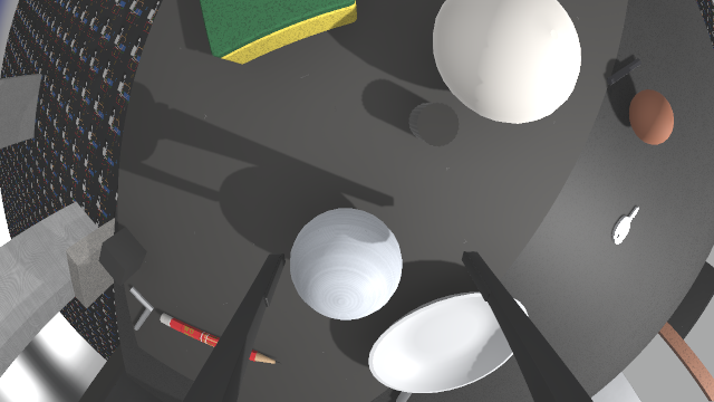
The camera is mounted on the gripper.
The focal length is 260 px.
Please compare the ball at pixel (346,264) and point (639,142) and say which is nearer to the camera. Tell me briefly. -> The ball at pixel (346,264), I think.
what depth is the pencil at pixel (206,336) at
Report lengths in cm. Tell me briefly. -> Maybe 19.2 centimetres.
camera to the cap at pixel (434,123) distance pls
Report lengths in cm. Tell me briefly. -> About 10.9 centimetres from the camera.
